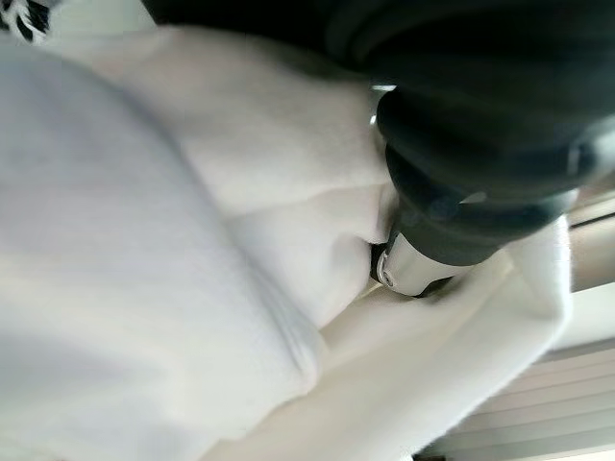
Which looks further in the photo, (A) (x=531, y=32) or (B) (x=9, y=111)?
(B) (x=9, y=111)

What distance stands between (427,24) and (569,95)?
0.070ft

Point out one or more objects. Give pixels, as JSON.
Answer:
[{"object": "cloth", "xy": [174, 249]}]

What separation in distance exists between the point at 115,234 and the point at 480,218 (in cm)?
8.7

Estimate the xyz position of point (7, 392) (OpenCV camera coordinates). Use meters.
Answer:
(-0.077, 0.037, 0.074)

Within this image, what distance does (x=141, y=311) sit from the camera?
0.080 meters

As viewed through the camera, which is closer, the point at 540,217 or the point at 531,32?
the point at 531,32

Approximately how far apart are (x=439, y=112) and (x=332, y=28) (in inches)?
0.91

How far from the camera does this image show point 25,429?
0.078 meters

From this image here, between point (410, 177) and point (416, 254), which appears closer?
point (410, 177)

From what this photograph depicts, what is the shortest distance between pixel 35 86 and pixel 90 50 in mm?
15

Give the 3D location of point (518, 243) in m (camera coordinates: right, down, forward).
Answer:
(0.058, -0.001, 0.085)

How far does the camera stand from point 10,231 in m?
0.065

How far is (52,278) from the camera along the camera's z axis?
0.071 metres

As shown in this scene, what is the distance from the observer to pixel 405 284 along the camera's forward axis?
4.17 inches

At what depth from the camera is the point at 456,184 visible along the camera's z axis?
0.062m

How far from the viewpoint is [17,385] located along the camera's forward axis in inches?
2.95

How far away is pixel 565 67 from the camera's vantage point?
37mm
